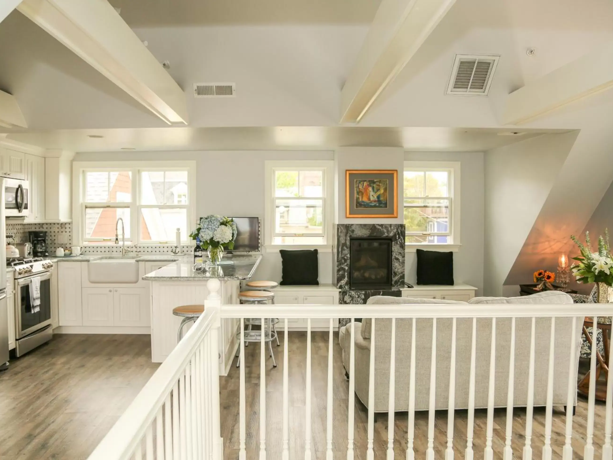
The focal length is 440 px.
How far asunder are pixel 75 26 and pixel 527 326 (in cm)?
335

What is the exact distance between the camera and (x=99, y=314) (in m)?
5.64

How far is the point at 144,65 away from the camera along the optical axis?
2927 mm

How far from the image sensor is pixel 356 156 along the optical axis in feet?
19.1

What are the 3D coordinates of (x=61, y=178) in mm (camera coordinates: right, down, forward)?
(-3275, -692, 5818)

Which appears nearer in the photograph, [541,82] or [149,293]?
[541,82]

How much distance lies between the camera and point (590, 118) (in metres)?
4.16

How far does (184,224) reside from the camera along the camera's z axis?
630 cm

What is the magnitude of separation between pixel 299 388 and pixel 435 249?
134 inches

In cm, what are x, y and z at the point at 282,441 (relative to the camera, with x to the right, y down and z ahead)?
(-17, 143, 300)

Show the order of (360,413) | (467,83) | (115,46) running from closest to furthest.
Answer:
(115,46), (360,413), (467,83)

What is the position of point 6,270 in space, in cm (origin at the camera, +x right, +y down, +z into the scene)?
(-310, 42, 448)

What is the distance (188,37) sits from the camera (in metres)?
3.83

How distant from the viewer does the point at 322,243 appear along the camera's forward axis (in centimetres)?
636

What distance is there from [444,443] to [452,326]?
86cm

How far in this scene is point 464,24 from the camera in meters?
3.75

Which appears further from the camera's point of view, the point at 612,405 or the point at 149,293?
the point at 149,293

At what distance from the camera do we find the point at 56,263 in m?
5.55

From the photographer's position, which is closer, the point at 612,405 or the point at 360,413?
the point at 612,405

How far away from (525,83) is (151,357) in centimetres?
460

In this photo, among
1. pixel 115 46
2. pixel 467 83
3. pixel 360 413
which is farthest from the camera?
pixel 467 83

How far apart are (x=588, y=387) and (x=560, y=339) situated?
904 mm

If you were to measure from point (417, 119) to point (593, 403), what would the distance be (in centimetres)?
274
